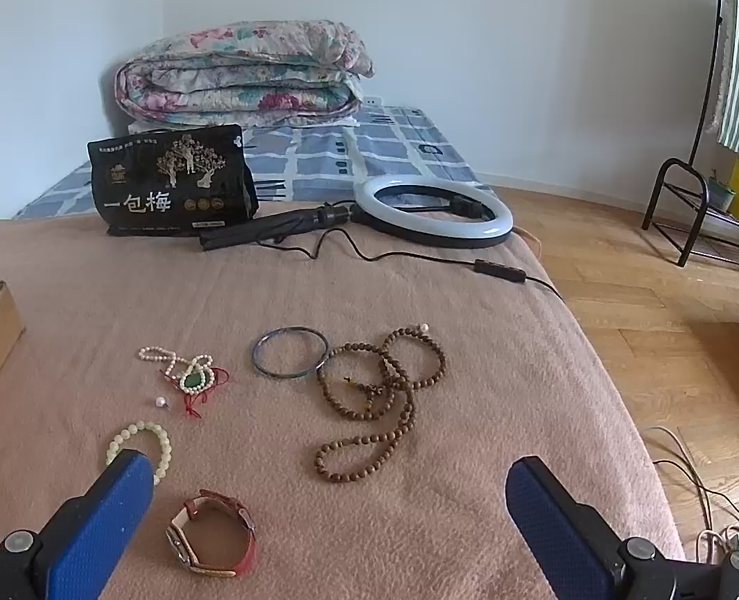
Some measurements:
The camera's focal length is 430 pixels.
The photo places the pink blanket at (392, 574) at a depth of 22.8 centimeters.
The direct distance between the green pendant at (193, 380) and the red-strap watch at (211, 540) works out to 15.1 centimeters.
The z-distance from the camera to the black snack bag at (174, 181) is 51.5 centimeters.
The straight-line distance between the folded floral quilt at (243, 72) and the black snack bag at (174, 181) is 71.3 centimeters.
